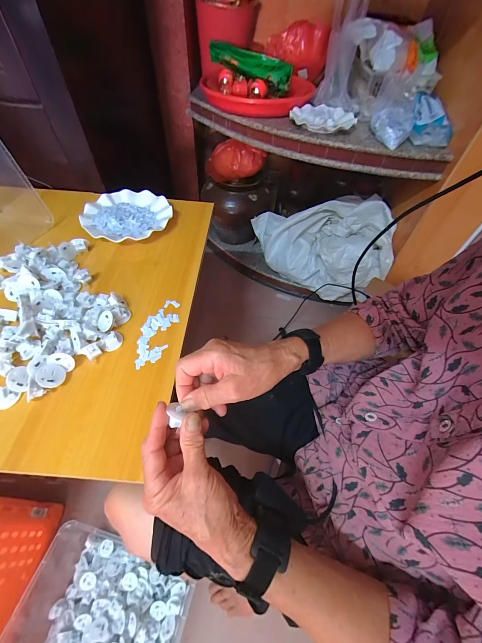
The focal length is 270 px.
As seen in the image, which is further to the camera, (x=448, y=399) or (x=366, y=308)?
(x=366, y=308)

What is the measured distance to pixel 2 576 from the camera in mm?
504

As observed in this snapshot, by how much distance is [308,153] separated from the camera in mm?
741

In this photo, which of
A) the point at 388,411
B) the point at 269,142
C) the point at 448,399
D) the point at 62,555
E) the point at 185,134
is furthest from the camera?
the point at 185,134

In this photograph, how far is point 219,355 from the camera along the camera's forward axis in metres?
0.273

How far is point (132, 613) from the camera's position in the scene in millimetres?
548

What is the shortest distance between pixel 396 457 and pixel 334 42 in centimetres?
95.2

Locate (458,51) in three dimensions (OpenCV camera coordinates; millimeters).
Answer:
(572, -711, 705)

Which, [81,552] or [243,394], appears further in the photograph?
[81,552]

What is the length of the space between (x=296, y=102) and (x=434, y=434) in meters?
0.910

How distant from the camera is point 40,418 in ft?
1.108

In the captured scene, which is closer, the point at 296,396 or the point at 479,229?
the point at 296,396

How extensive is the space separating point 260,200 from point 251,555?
3.695 feet

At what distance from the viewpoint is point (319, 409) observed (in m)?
0.400

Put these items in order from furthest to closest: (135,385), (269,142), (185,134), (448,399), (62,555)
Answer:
1. (185,134)
2. (269,142)
3. (62,555)
4. (135,385)
5. (448,399)

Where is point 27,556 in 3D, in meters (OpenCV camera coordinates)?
(-0.447, 0.492, 0.562)

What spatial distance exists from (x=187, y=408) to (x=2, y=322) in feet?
1.133

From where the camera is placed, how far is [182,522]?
0.240 metres

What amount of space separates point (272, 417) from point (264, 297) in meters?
0.842

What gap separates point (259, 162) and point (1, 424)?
1.073 metres

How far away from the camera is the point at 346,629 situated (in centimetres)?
23.0

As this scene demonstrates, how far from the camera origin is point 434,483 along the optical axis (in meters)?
0.209

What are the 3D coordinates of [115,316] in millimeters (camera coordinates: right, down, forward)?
(-200, -8, 427)
